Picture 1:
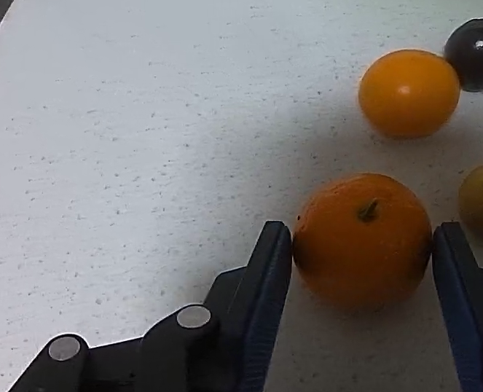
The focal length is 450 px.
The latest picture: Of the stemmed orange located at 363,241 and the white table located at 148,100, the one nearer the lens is the stemmed orange.
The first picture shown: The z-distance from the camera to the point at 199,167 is 16.9 centimetres.
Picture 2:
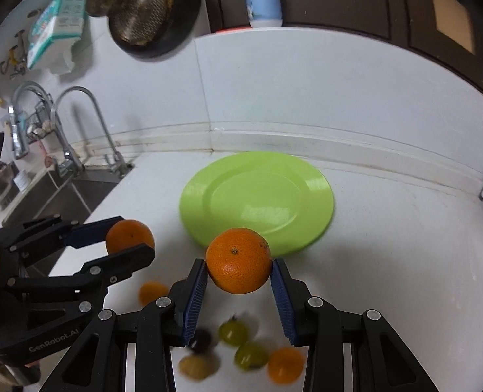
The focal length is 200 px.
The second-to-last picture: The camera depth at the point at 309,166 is 16.0 centimetres.
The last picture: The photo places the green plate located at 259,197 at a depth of 29.3 centimetres.
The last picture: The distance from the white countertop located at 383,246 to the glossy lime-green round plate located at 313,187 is 13.2 centimetres.
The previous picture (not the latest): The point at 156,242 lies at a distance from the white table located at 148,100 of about 6.7 centimetres.
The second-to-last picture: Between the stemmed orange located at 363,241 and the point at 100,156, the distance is 12.0 centimetres.
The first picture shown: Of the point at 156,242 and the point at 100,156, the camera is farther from the point at 100,156.
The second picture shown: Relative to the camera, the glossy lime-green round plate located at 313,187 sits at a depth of 28.2 centimetres.
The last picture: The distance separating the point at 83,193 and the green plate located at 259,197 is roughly 47.2 centimetres.
